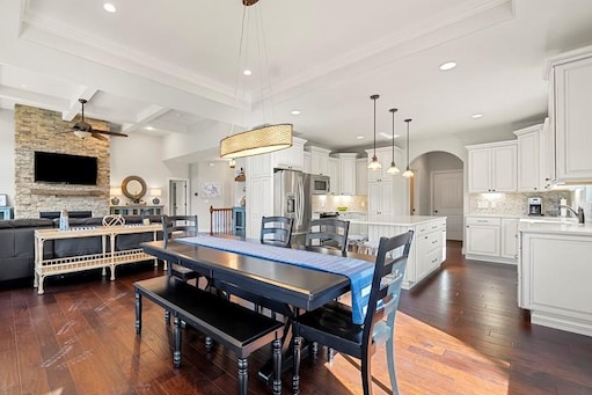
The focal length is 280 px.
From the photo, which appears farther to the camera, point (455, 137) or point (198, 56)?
point (455, 137)

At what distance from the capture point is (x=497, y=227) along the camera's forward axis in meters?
5.80

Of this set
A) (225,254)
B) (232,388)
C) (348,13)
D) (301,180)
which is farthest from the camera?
(301,180)

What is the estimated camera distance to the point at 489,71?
354 centimetres

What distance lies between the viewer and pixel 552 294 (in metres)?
2.85

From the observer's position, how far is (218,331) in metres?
1.58

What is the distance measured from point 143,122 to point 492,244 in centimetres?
832

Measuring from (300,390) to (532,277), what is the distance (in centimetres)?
257

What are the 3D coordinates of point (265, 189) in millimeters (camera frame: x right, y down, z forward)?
(-616, -151, 5403)

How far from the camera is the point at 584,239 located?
271 centimetres

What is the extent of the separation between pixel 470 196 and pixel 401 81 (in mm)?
4104

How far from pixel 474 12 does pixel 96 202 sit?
8899 millimetres

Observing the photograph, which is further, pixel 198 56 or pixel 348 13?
pixel 198 56

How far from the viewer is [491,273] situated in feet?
16.1

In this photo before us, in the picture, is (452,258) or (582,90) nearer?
(582,90)

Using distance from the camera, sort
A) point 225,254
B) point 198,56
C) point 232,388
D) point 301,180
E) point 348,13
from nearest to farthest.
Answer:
point 232,388, point 225,254, point 348,13, point 198,56, point 301,180

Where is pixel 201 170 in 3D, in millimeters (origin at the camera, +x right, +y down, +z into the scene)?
(-3473, -951, 9866)

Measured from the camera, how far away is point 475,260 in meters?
6.01

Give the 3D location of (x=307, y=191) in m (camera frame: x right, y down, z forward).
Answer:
(0.20, -0.12, 5.98)

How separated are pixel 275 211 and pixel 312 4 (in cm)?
348

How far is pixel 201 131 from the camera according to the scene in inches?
301

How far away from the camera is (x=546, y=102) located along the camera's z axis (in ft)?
16.0

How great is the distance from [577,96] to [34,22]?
16.5 ft
